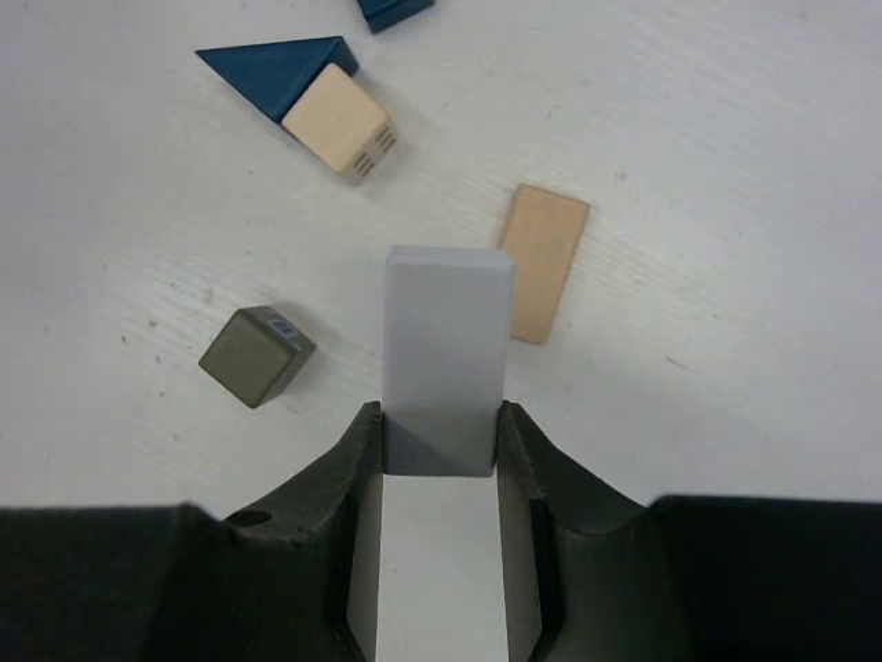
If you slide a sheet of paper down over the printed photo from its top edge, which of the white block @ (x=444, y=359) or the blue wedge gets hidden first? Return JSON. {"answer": "the blue wedge"}
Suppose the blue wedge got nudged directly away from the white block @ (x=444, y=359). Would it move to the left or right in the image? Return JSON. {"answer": "left"}
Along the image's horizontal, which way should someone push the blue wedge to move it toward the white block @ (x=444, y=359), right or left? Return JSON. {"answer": "right"}
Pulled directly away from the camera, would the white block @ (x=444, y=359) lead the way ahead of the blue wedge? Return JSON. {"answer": "no"}
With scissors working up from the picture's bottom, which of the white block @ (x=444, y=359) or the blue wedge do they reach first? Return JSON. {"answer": "the white block"}
